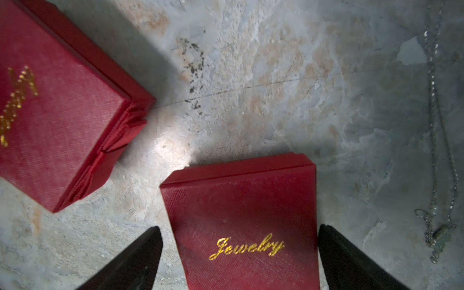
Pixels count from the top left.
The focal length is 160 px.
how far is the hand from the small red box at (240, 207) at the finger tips 1.9 cm
